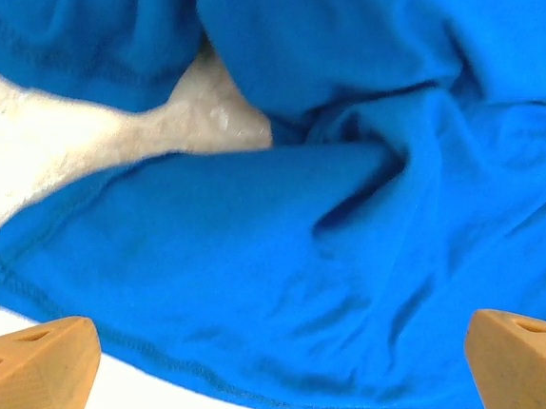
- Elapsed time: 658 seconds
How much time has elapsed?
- 658 seconds
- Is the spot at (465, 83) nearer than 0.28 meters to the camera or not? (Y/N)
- Y
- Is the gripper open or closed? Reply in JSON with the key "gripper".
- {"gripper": "open"}
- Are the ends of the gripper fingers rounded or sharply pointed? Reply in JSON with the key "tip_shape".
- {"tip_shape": "rounded"}
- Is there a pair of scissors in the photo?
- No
